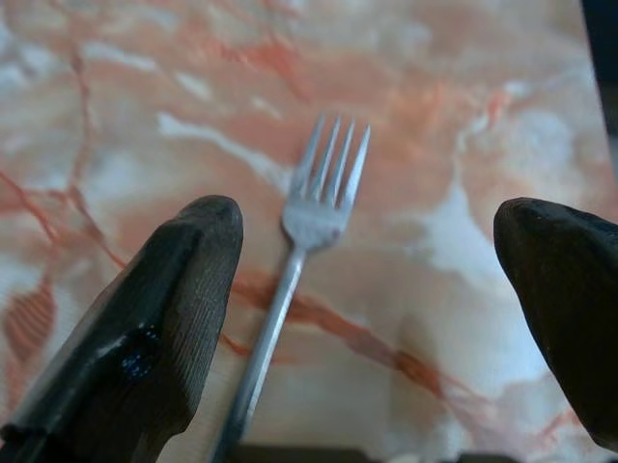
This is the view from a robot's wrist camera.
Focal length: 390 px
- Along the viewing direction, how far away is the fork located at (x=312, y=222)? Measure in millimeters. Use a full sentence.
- The photo places the fork located at (x=312, y=222) at a depth of 142 mm.
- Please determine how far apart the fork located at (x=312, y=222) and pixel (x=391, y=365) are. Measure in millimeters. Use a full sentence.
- Going straight from the fork located at (x=312, y=222) to pixel (x=391, y=365) covers 55 mm.
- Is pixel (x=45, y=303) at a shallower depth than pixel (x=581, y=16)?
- yes
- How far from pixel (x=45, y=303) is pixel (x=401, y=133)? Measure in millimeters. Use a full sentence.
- The direct distance between pixel (x=401, y=133) and pixel (x=45, y=303) works out to 149 mm.
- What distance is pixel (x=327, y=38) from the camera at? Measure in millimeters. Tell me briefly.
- From the lens, pixel (x=327, y=38) is about 207 mm away.
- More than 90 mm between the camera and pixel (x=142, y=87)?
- yes
